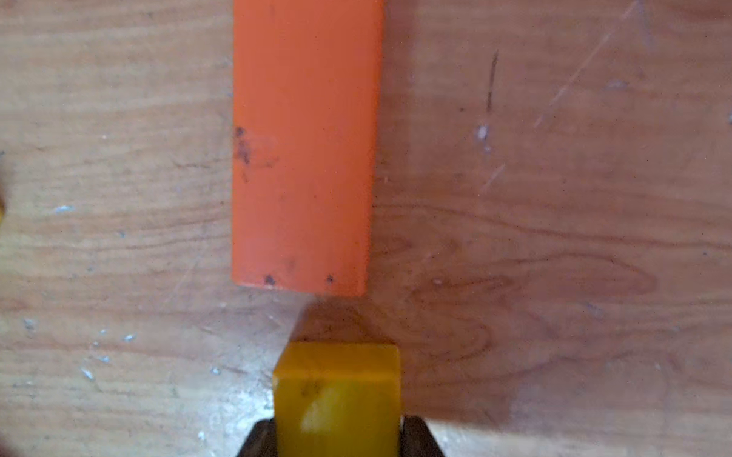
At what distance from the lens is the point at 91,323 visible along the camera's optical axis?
0.361 ft

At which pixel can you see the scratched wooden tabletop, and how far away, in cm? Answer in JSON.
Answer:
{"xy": [654, 138], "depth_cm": 9.1}

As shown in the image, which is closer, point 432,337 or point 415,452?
point 415,452

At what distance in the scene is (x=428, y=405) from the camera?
0.107 m

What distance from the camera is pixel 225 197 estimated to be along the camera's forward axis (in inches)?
3.94

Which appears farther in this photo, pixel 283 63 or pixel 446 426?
pixel 446 426

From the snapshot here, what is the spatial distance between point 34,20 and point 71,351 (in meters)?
0.083

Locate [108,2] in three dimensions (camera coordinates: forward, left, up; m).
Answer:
(0.092, 0.062, 0.051)

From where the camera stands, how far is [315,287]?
0.087m

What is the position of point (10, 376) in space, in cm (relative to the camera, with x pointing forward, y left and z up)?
(11.6, 10.5, -4.1)

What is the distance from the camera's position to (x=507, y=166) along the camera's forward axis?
9.4cm

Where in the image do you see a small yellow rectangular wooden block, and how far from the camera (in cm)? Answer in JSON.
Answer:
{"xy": [336, 390], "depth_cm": 8.6}

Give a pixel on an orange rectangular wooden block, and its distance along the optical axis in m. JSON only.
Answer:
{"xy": [306, 125], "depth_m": 0.081}

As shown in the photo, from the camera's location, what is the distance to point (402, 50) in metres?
0.090

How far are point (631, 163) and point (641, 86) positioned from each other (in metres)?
0.015

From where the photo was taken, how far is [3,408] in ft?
0.389

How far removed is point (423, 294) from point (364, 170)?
0.116 ft

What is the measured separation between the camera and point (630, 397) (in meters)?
0.104

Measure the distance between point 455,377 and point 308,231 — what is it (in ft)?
0.173
